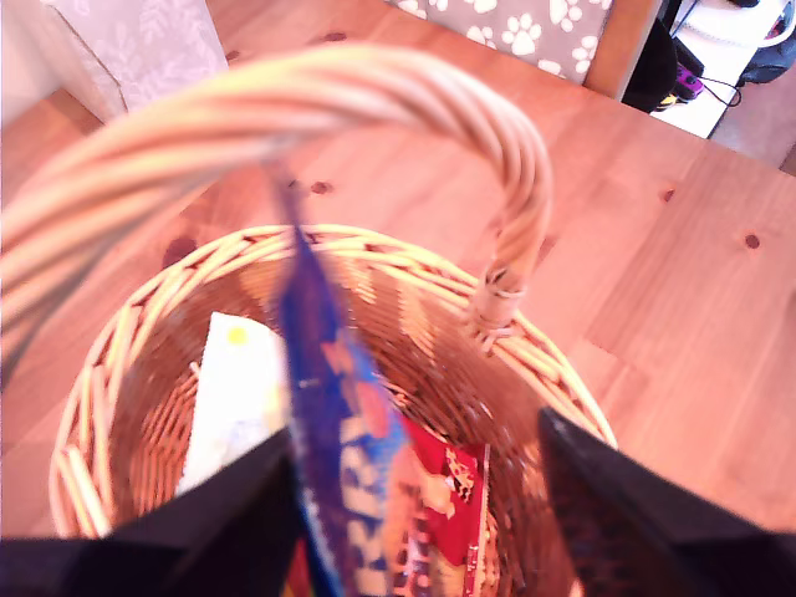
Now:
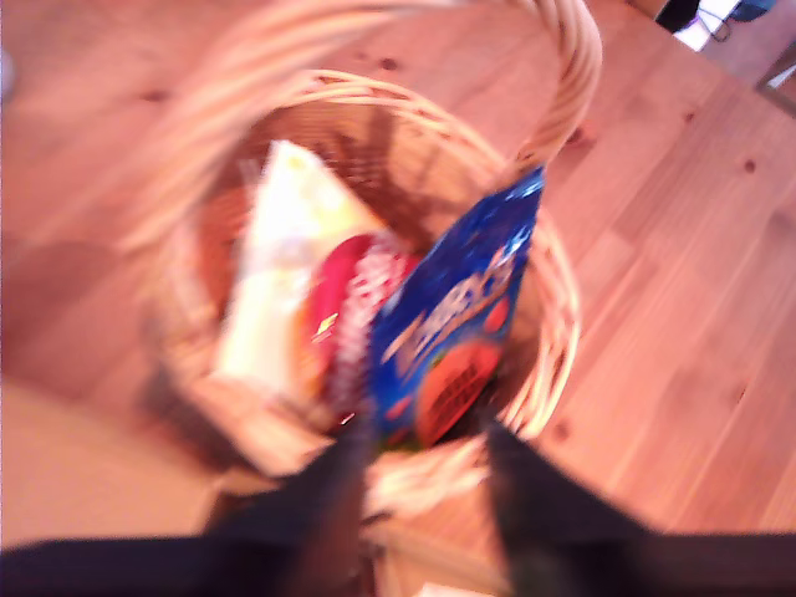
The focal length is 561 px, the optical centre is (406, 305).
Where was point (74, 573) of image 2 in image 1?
on the gripper
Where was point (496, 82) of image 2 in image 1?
[439, 189]
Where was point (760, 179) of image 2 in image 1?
[768, 254]
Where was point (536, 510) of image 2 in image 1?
on the gripper
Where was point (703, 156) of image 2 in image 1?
[691, 236]
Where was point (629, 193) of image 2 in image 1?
[603, 291]
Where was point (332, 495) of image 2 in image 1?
on the gripper
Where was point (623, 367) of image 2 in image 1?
hidden
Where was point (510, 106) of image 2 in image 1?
[455, 212]
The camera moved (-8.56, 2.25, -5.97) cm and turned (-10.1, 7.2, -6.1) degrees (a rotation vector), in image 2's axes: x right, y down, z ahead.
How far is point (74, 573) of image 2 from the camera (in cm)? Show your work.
In image 1: it moves with the camera, so can't triangulate
Depth ≈ 5.4 cm
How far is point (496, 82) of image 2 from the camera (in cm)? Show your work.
In image 1: (439, 189)
Lens distortion: small
Without the rotation = (439, 189) rotated by (10.1, -7.2, 6.1) degrees = (387, 82)
Shift in x = 387 − 496 = -109 px
Pixels from centre = 387 − 406 = -19 px
Depth = (focal length × move right − pixels from centre × move ahead) / shift = (561 × (-8.56) − (-19) × (-5.97)) / (-109) = (-4802.16 − 113.43) / (-109) = -4915.59 / (-109) = 45.1 cm
